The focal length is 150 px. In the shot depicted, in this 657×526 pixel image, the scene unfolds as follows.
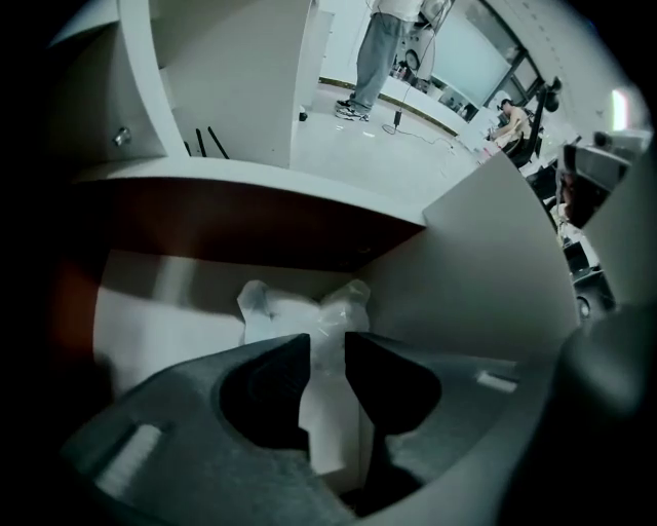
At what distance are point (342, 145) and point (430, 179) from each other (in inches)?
24.66

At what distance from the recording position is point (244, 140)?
0.42 metres

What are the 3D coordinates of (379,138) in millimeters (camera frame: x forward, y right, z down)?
(891, 347, -886)

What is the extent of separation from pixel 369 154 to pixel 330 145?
0.751 feet

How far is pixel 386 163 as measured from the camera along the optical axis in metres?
0.77

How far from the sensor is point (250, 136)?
1.361 ft

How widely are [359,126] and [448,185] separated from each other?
775mm

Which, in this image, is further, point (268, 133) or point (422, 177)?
point (422, 177)

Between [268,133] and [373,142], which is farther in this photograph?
[373,142]

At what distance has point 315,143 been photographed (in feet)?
2.26

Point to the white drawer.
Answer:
[154, 307]

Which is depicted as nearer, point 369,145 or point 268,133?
point 268,133

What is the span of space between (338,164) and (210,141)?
53.4 cm

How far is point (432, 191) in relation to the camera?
804 mm

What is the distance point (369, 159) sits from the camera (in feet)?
2.43

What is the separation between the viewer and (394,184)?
0.72 meters

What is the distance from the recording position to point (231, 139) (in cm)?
40.6

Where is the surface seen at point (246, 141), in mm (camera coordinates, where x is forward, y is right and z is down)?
(429, -296, -437)
